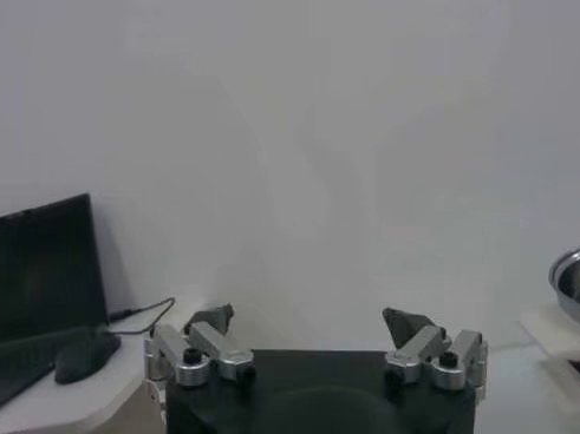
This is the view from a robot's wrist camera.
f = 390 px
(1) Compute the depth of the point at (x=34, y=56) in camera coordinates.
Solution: 0.753 m or so.
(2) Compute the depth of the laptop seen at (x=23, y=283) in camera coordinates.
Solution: 0.782 m or so.
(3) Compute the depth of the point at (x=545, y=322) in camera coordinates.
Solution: 0.373 m or so.
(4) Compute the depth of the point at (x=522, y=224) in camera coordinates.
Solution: 0.631 m or so.
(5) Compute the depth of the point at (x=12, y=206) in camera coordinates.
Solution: 0.820 m or so.
